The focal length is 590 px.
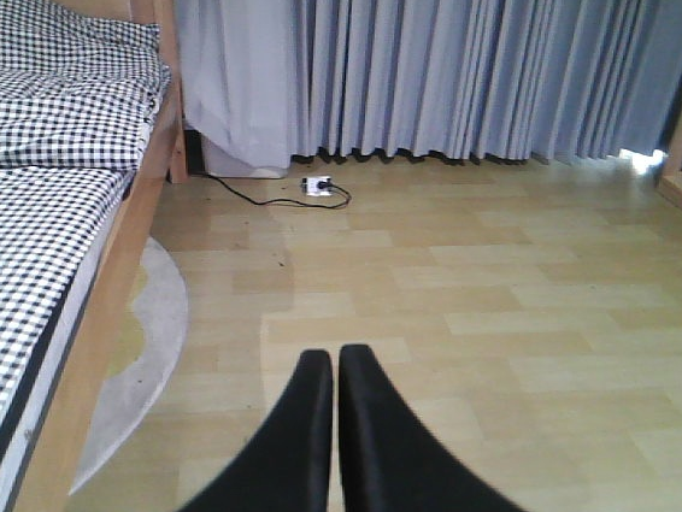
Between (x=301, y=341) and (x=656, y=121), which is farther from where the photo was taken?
(x=656, y=121)

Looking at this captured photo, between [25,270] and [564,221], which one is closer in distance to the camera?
[25,270]

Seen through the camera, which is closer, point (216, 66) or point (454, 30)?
point (216, 66)

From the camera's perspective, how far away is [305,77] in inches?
93.01

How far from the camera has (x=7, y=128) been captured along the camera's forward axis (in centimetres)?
121.1

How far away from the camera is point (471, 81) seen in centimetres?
245.0

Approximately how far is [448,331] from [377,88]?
1.221 m

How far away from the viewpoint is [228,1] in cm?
206.7

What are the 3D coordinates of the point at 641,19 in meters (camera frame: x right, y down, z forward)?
(1.216, -0.957, 2.428)

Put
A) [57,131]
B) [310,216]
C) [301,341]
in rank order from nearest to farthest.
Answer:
1. [57,131]
2. [301,341]
3. [310,216]

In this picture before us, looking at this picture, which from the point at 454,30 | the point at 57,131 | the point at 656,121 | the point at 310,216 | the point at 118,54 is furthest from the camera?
the point at 656,121

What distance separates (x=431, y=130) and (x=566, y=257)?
0.870 metres

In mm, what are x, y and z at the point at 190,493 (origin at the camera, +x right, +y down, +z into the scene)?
(-285, 452, 1155)

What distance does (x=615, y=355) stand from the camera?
159.6cm

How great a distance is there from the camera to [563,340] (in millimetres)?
1639

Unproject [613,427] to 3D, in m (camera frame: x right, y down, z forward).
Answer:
(0.617, 0.387, 1.382)

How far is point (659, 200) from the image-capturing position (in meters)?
2.460

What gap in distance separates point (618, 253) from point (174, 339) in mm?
1493

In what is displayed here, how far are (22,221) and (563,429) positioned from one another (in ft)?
3.892

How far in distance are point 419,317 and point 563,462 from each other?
21.13 inches

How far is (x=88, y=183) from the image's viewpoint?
1.182 m

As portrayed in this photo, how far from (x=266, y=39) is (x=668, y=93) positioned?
1.758 metres

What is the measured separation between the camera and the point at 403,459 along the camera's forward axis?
0.079 meters
